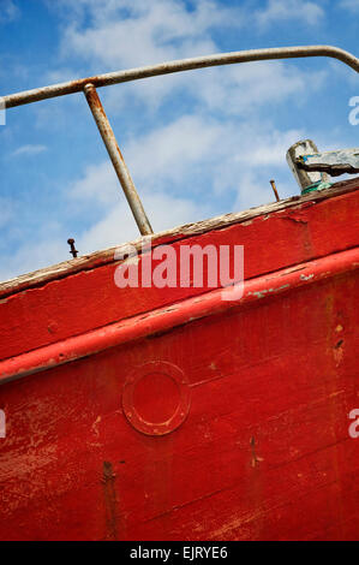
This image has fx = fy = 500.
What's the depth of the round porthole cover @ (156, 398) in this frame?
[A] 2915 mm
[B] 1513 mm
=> [B] 1513 mm
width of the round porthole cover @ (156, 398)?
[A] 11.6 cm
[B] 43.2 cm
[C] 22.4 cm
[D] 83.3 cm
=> [C] 22.4 cm
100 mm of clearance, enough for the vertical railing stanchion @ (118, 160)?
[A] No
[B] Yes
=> [B] Yes
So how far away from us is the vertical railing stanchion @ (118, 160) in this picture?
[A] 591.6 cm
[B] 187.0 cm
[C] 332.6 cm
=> [B] 187.0 cm
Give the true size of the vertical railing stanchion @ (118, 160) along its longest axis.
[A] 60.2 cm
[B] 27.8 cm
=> [A] 60.2 cm
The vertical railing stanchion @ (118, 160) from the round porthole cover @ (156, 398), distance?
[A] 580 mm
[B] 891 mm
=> [B] 891 mm
